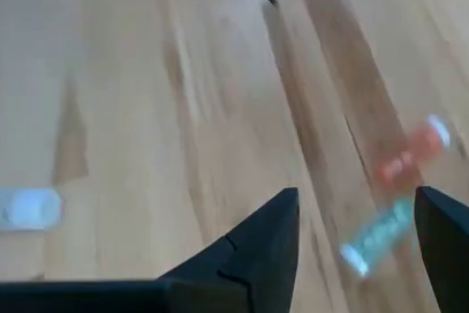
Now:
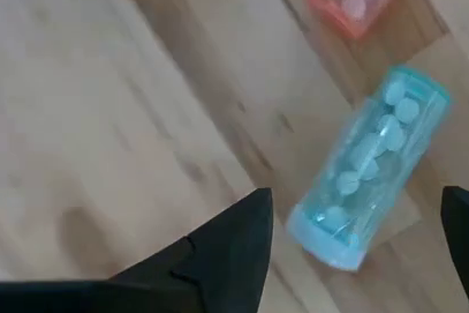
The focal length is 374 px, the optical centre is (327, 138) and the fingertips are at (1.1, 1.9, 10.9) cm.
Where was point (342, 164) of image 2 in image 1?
[367, 231]
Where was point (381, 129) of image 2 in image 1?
[388, 223]
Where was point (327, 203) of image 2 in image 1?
[358, 248]
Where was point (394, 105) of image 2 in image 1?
[396, 214]
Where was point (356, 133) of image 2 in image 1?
[377, 221]
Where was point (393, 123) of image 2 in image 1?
[394, 222]
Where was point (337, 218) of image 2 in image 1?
[360, 253]
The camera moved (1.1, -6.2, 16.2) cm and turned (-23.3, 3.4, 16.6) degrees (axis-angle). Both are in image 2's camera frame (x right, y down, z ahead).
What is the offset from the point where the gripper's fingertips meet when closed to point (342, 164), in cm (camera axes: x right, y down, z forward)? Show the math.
Same point in image 1: (367, 231)
Lens distortion: small
With the camera's turn undone = (367, 231) rotated by (23.3, -3.4, -16.6) degrees = (347, 67)
Disparity in y = 67 − 164 = -97 px
Pixels from centre = 67 − 138 = -71 px
Depth = (focal length × move down − pixels from centre × move ahead) ÷ disparity = (374 × (-6.2) − (-71) × 16.2) ÷ (-97) = (-2318.8 − (-1150.2)) ÷ (-97) = -1168.6 ÷ (-97) = 12.0 cm
Right of the camera = (x − centre x) × depth ÷ focal length = (342 − 327) × 12.0 ÷ 374 = 0.5 cm
Down from the camera = (y − centre y) × depth ÷ focal length = (164 − 138) × 12.0 ÷ 374 = 0.8 cm
From the fingertips = (right, down, depth) − fingertips = (0.5, 0.8, 12.0) − (1.1, 1.9, 10.9) = (-0.6, -1.1, 1.1) cm
Is that point where the fingertips would close? maybe
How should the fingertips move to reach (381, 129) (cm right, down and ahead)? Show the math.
Same point in image 1: (388, 223)
Lens distortion: small
With the camera's turn undone = (388, 223) rotated by (23.3, -3.4, -16.6) degrees = (365, 53)
Disparity in y = 53 − 129 = -76 px
Pixels from centre = 53 − 138 = -85 px
Depth = (focal length × move down − pixels from centre × move ahead) ÷ disparity = (374 × (-6.2) − (-85) × 16.2) ÷ (-76) = (-2318.8 − (-1377)) ÷ (-76) = -941.8 ÷ (-76) = 12.4 cm
Right of the camera = (x − centre x) × depth ÷ focal length = (381 − 327) × 12.4 ÷ 374 = 1.8 cm
Down from the camera = (y − centre y) × depth ÷ focal length = (129 − 138) × 12.4 ÷ 374 = -0.3 cm
From the fingertips = (right, down, depth) − fingertips = (1.8, -0.3, 12.4) − (1.1, 1.9, 10.9) = (0.7, -2.2, 1.5) cm
Is that point where the fingertips would close? no
